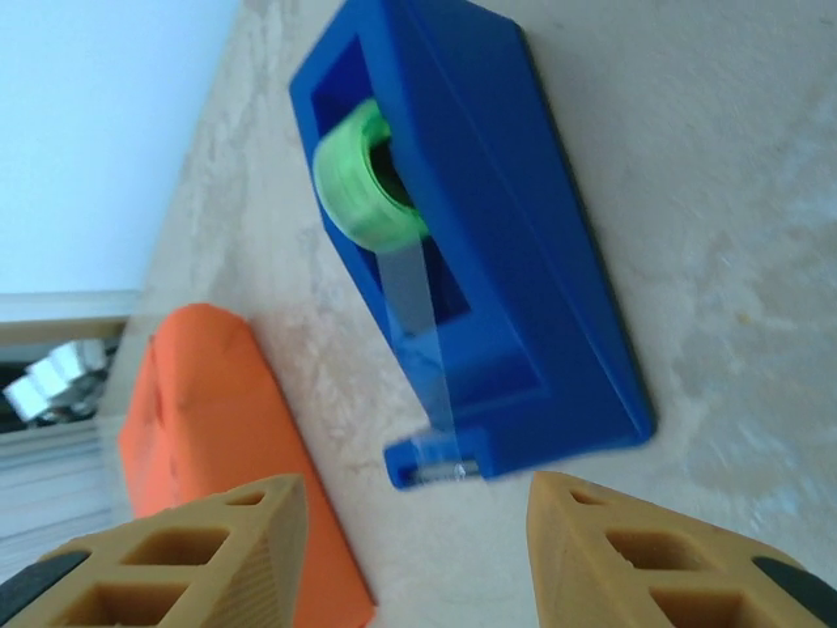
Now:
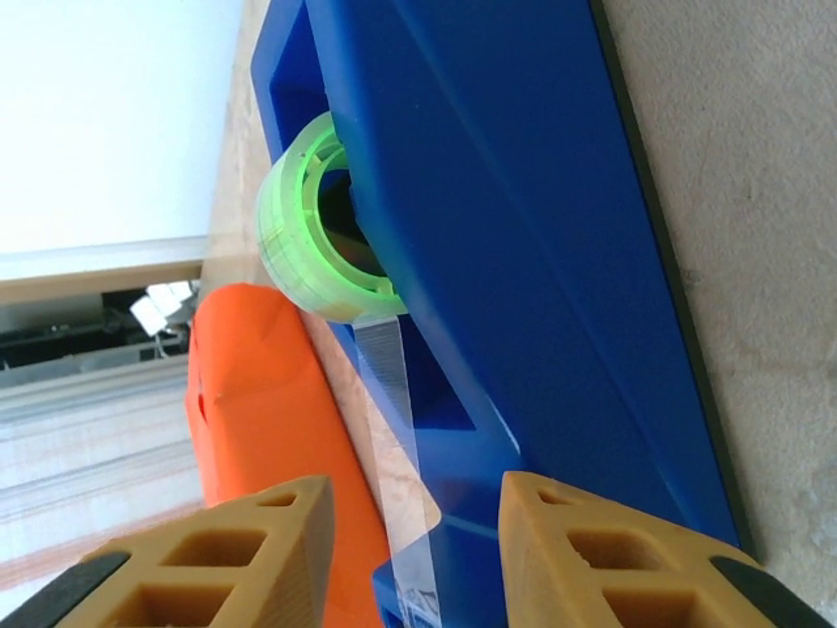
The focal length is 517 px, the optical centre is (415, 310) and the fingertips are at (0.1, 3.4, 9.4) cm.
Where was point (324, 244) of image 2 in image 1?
[375, 181]
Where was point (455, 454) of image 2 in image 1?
[468, 338]
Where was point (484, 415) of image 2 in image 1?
[485, 300]
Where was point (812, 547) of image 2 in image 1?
[688, 395]
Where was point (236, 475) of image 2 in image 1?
[198, 478]
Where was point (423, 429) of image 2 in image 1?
[444, 326]
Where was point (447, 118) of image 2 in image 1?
[453, 108]
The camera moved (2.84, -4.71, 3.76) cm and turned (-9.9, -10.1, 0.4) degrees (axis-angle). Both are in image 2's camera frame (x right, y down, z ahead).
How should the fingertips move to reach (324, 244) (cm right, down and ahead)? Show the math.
In image 1: (375, 181)
Lens distortion: small
Without the rotation = (375, 181) rotated by (9.9, 10.1, -0.4) degrees = (466, 80)
Shift in y = 80 - 244 = -164 px
Pixels from centre = 80 - 310 = -230 px
Depth = (focal length × move down - pixels from centre × move ahead) / shift = (517 × (-4.71) - (-230) × 3.76) / (-164) = (-2435.07 - (-864.8)) / (-164) = -1570.27 / (-164) = 9.6 cm
Right of the camera = (x - centre x) × depth / focal length = (324 - 415) × 9.6 / 517 = -1.7 cm
Down from the camera = (y - centre y) × depth / focal length = (244 - 310) × 9.6 / 517 = -1.2 cm
From the fingertips = (right, down, depth) - fingertips = (-1.7, -1.2, 9.6) - (0.1, 3.4, 9.4) = (-1.8, -4.6, 0.2) cm
Would closing now pinch that exact spot? no
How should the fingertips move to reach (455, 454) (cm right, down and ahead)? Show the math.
In image 1: (468, 338)
Lens distortion: small
Without the rotation = (468, 338) rotated by (9.9, 10.1, -0.4) degrees = (563, 247)
Shift in y = 247 - 454 = -207 px
Pixels from centre = 247 - 310 = -63 px
Depth = (focal length × move down - pixels from centre × move ahead) / shift = (517 × (-4.71) - (-63) × 3.76) / (-207) = (-2435.07 - (-236.88)) / (-207) = -2198.19 / (-207) = 10.6 cm
Right of the camera = (x - centre x) × depth / focal length = (455 - 415) × 10.6 / 517 = 0.8 cm
Down from the camera = (y - centre y) × depth / focal length = (454 - 310) × 10.6 / 517 = 3.0 cm
From the fingertips = (right, down, depth) - fingertips = (0.8, 3.0, 10.6) - (0.1, 3.4, 9.4) = (0.7, -0.4, 1.2) cm
Would closing now pinch that exact spot? maybe
